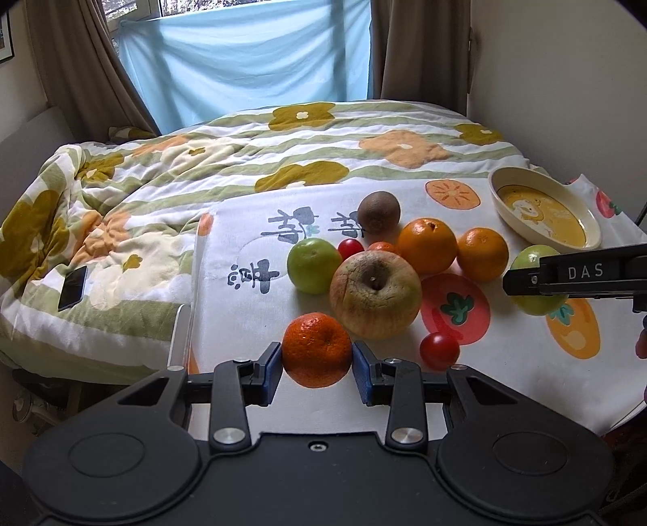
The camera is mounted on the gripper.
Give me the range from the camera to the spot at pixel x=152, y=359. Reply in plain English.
Roughly 50.0 cm from the viewpoint.
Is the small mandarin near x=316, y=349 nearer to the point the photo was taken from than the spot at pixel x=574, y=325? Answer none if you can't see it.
yes
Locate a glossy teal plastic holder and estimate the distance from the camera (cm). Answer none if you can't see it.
none
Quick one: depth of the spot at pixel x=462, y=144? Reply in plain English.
The camera is 90.8 cm from the spot at pixel x=462, y=144.
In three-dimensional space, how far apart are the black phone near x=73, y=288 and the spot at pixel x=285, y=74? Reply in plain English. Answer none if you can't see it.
Somewhere around 137.6 cm.
